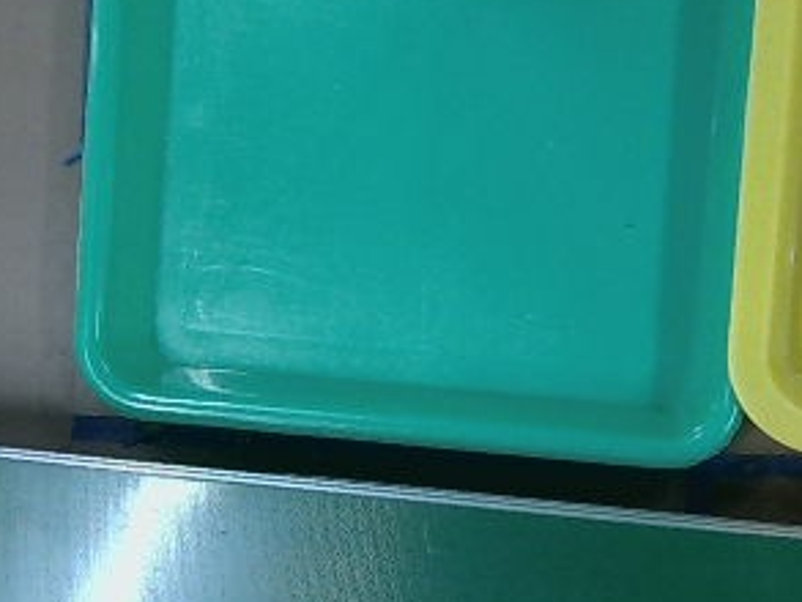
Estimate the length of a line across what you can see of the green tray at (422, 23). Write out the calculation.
Real span ≈ 24.0 cm
Edges: (92, 84), (740, 116)
Span in the image = √((740 - 92)² + (116 - 84)²) = 649 px
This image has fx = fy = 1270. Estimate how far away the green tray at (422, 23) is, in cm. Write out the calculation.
Depth = focal length × real span / span in the image = 1270 × 24.0 / 649 = 47.0 cm
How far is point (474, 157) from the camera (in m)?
0.486
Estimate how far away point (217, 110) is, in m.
0.490
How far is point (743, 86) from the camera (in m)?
0.472
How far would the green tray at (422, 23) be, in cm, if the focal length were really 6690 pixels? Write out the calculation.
Depth = focal length × real span / span in the image = 6690 × 24.0 / 649 = 247.4 cm
